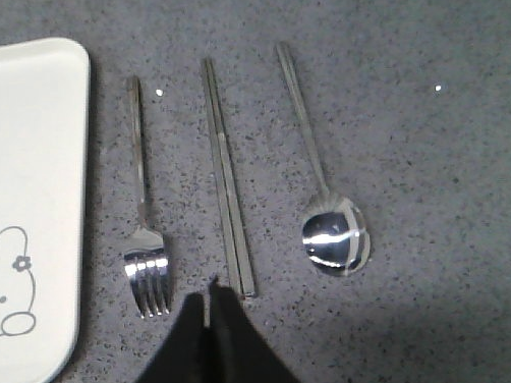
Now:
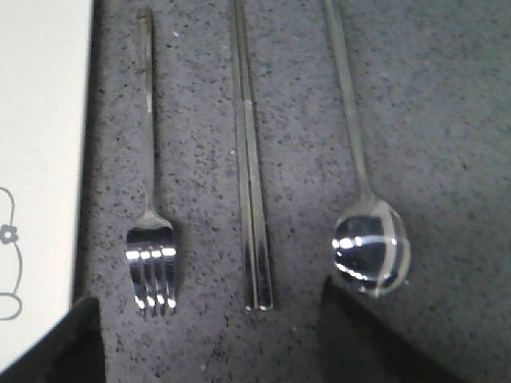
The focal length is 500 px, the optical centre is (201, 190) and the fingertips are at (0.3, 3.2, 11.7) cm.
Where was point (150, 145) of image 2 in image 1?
[141, 178]
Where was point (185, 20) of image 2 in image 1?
[166, 81]
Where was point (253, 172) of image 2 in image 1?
[230, 188]
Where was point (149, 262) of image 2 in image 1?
[144, 272]
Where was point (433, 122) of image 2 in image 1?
[378, 133]
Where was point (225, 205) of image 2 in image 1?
[208, 217]
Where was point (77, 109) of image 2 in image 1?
[78, 158]
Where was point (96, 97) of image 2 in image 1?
[94, 147]
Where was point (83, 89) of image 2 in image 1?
[83, 142]
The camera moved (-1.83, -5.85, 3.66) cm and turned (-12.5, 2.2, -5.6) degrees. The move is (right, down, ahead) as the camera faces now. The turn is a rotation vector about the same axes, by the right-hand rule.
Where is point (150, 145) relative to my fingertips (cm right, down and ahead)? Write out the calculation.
In image 1: (141, 178)
Lens distortion: small
Corrected for the turn = (141, 178) rotated by (12.5, -2.2, 5.6) degrees = (126, 59)
Disparity in y = 59 - 145 = -86 px
Pixels from centre = 59 - 190 = -131 px
Depth = (focal length * move down - pixels from centre * move ahead) / disparity = (500 * (-5.85) - (-131) * 3.66) / (-86) = (-2925 - (-479.46)) / (-86) = -2445.54 / (-86) = 28.4 cm
Right of the camera = (x - centre x) * depth / focal length = (150 - 201) * 28.4 / 500 = -2.9 cm
Down from the camera = (y - centre y) * depth / focal length = (145 - 190) * 28.4 / 500 = -2.6 cm
From the fingertips = (right, down, depth) - fingertips = (-2.9, -2.6, 28.4) - (0.3, 3.2, 11.7) = (-3.2, -5.8, 16.7) cm
Would closing now pinch that exact spot? no
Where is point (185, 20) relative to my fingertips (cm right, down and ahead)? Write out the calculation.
In image 1: (166, 81)
Lens distortion: small
Corrected for the turn = (166, 81) rotated by (12.5, -2.2, 5.6) degrees = (160, -46)
Disparity in y = -46 - 20 = -66 px
Pixels from centre = -46 - 190 = -236 px
Depth = (focal length * move down - pixels from centre * move ahead) / disparity = (500 * (-5.85) - (-236) * 3.66) / (-66) = (-2925 - (-863.76)) / (-66) = -2061.24 / (-66) = 31.2 cm
Right of the camera = (x - centre x) * depth / focal length = (185 - 201) * 31.2 / 500 = -1.0 cm
Down from the camera = (y - centre y) * depth / focal length = (20 - 190) * 31.2 / 500 = -10.6 cm
From the fingertips = (right, down, depth) - fingertips = (-1.0, -10.6, 31.2) - (0.3, 3.2, 11.7) = (-1.3, -13.8, 19.5) cm
Would closing now pinch that exact spot? no
